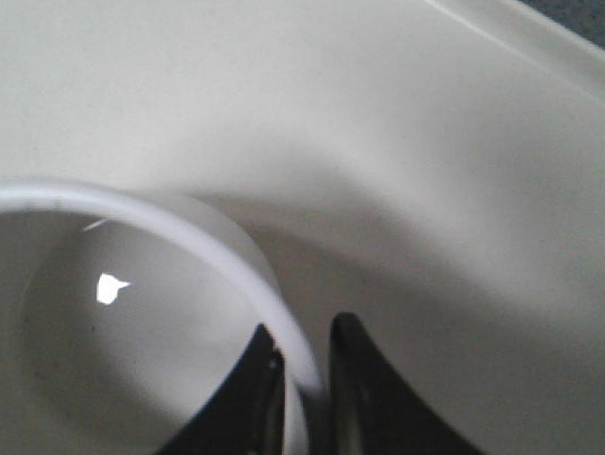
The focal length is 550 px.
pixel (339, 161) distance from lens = 7.2 in
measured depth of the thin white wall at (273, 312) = 4.1 in
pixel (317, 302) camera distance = 7.1 in
